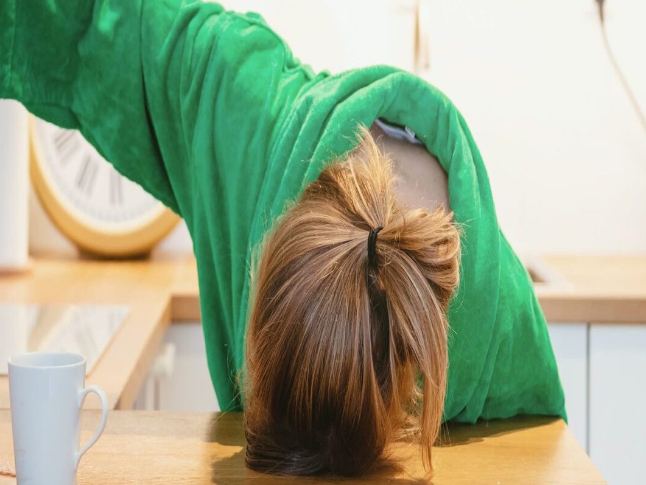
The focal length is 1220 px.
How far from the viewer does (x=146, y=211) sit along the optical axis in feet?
7.48

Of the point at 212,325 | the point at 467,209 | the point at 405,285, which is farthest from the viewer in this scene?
the point at 212,325

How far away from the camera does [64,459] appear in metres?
0.87

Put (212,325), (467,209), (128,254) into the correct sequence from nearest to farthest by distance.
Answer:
1. (467,209)
2. (212,325)
3. (128,254)

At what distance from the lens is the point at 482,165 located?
3.70 ft

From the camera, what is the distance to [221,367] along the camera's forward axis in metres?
1.27

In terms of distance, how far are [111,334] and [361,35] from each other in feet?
3.19

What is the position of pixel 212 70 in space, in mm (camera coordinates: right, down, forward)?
(-112, -175, 1226)

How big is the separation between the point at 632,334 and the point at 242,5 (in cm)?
98

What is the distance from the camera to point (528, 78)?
237cm

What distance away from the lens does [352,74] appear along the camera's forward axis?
113 centimetres

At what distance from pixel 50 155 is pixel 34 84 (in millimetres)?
1070

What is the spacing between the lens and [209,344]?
129cm

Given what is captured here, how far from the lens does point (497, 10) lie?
236 centimetres

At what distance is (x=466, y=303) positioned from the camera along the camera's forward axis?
1061 mm

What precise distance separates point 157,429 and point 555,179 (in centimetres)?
148

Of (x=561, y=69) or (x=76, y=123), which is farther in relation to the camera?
(x=561, y=69)

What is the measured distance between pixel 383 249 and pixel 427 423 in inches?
5.5

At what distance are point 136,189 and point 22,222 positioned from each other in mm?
226

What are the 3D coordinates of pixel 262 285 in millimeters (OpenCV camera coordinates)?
(-47, 33, 939)

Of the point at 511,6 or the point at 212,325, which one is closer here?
the point at 212,325

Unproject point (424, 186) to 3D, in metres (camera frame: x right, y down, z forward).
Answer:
(0.09, -0.05, 1.10)

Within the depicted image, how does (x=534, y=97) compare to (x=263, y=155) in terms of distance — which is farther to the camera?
(x=534, y=97)
